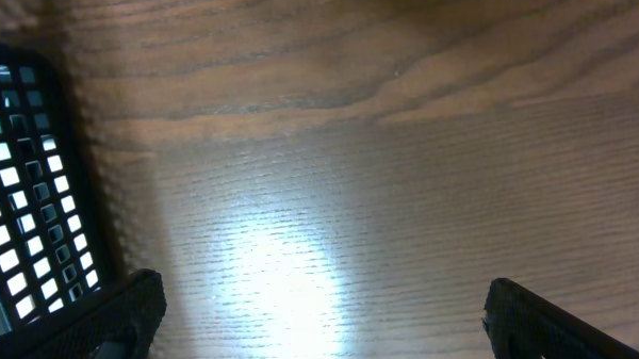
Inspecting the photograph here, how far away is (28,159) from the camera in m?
0.178

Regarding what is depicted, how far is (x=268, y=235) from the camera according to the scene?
8.91 inches

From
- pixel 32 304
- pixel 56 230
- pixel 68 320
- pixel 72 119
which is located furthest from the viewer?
pixel 72 119

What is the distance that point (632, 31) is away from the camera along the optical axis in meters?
0.183

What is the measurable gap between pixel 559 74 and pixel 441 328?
17.5 cm

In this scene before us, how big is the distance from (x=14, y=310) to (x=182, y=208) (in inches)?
3.68

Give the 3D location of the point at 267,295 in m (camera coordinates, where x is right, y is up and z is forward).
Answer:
(-0.035, -0.080, 0.238)

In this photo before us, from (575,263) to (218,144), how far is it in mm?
238

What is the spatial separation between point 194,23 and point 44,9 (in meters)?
0.089

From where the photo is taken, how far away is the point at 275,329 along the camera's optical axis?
0.803 feet

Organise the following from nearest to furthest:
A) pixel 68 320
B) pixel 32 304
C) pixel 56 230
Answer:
pixel 68 320
pixel 32 304
pixel 56 230

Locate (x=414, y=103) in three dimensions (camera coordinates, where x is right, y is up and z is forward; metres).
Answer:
(0.055, 0.044, 0.200)

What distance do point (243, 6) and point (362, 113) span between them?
9.0 cm

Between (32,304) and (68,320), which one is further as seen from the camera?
(32,304)

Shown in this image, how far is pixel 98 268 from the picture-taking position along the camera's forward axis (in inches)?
8.61

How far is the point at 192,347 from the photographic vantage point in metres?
0.253

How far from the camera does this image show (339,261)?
228 millimetres

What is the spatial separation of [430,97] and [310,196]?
0.093 meters

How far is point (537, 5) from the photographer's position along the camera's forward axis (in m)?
0.182

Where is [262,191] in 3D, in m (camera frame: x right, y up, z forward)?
(-0.036, -0.007, 0.219)

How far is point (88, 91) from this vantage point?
209 mm

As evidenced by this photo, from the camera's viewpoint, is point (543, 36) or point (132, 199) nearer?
point (543, 36)
